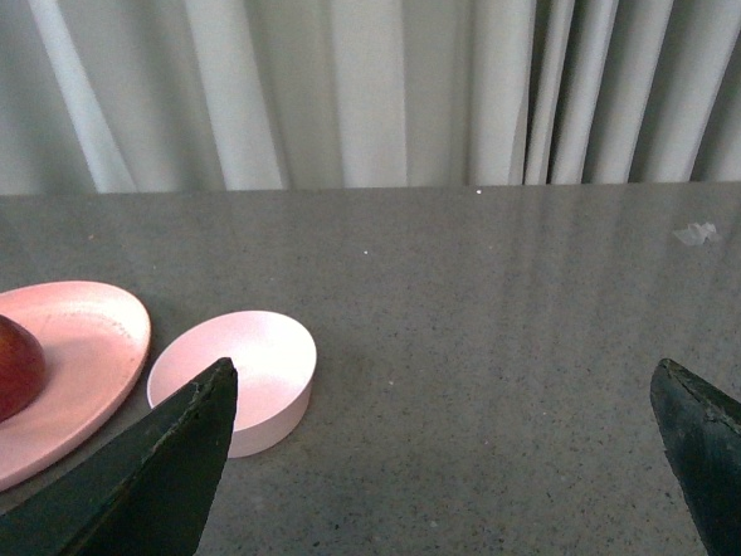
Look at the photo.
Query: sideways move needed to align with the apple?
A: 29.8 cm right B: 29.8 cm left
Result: B
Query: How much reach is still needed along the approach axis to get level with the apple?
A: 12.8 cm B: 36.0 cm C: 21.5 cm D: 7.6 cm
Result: C
